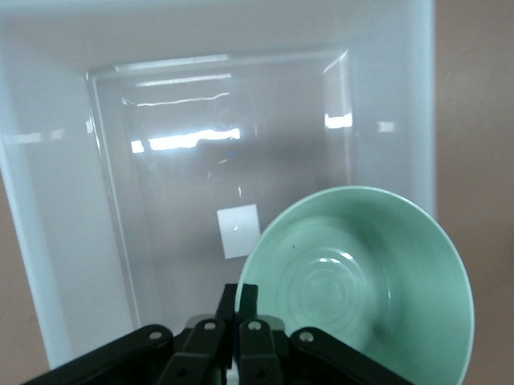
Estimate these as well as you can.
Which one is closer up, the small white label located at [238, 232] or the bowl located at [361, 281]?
The bowl
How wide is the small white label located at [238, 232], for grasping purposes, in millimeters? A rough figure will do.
36 mm
